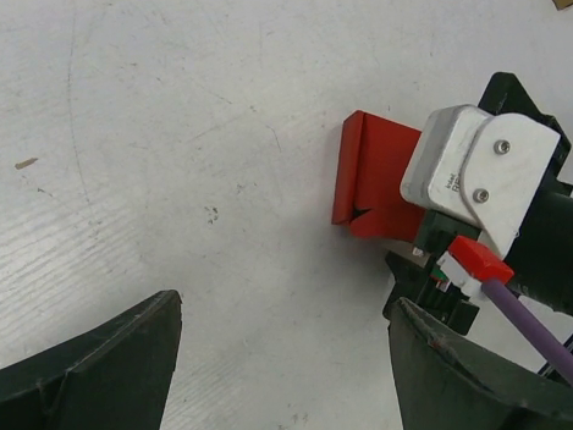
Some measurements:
### Taking depth into account, what's the distance between the surface at <307, 33> and the surface at <335, 219> (mm)? Use a full sentence.
The surface at <307, 33> and the surface at <335, 219> sit about 140 mm from each other.

### how far away is the surface at <120, 167> from the camera in this shot
[mm] Use a full sentence.
The depth of the surface at <120, 167> is 298 mm.

### Please report the distance between the lens and the surface at <384, 174>. [mm] Use a full sentence.
The surface at <384, 174> is at a depth of 336 mm.

### If I drew a straight line from the surface at <169, 224> to the surface at <145, 95>, how long would it be (mm)? Use a full sentence.
The surface at <145, 95> lies at a distance from the surface at <169, 224> of about 82 mm.

### If I'm looking through this camera, how far away is the surface at <169, 224> (mm)? Use a full sentence.
The surface at <169, 224> sits 304 mm from the camera.

### The surface at <145, 95> and the surface at <307, 33>: which one is nearer to the camera? Use a full sentence.
Between the surface at <145, 95> and the surface at <307, 33>, the one closer to the camera is the surface at <145, 95>.

### The surface at <335, 219> closer than 200 mm to the lens?
No.

